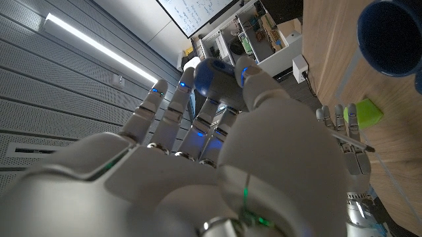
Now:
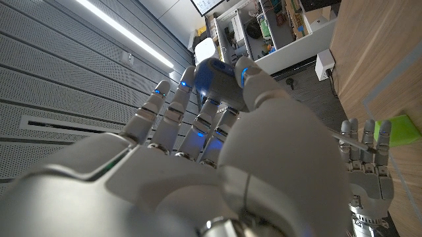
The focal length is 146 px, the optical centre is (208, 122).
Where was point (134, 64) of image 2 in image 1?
[125, 86]
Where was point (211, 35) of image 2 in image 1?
[198, 55]
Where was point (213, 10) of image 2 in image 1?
[198, 32]
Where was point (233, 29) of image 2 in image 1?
[217, 47]
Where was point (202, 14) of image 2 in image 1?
[188, 37]
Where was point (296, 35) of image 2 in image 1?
[275, 48]
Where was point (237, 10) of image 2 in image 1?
[219, 31]
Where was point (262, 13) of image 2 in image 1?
[243, 32]
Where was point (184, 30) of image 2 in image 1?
[172, 52]
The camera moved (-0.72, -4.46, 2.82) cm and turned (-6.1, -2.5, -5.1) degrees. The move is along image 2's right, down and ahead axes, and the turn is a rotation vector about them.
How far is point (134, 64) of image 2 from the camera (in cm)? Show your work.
Same point in image 1: (125, 86)
Lens distortion: small, but non-square pixels can throw off triangulation
Depth by eye ≈ 168.1 cm
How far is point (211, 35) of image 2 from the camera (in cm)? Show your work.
Same point in image 1: (198, 55)
Lens distortion: small, but non-square pixels can throw off triangulation
Depth by eye ≈ 225.8 cm
